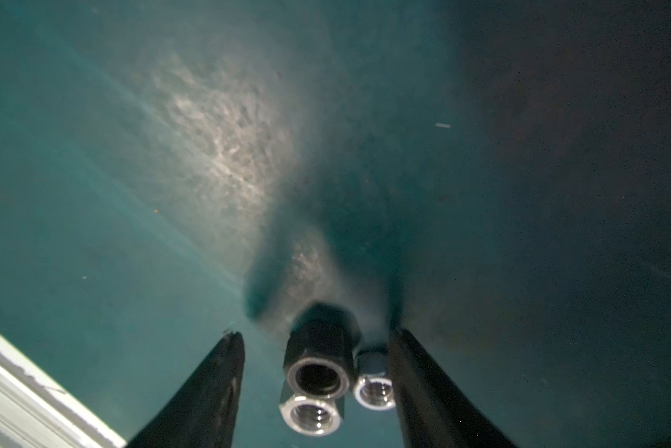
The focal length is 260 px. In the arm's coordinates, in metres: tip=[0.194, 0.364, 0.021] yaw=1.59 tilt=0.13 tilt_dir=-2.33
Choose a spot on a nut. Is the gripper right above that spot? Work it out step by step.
Nut: at (314, 416)
Spot straight below the gripper: (310, 358)
Error right in the image ≈ 0.002 m
Error up in the image ≈ -0.028 m
Image right, in the arm's axes = (cos(yaw), sin(yaw)) = (cos(1.59), sin(1.59)) = (-0.019, 1.000)
Image up, in the arm's axes = (-sin(yaw), cos(yaw)) = (-1.000, -0.019)
Move = error right · image right + error up · image up = 0.002 · (-0.019, 1.000) + (-0.028) · (-1.000, -0.019) = (0.028, 0.003) m
Target = tip + move = (0.194, 0.364) + (0.028, 0.003) = (0.222, 0.367) m
Distance to move = √(0.028² + 0.003²) = 0.028 m
Lined up (within 0.02 m)? 0.028 ≥ 0.02, so no
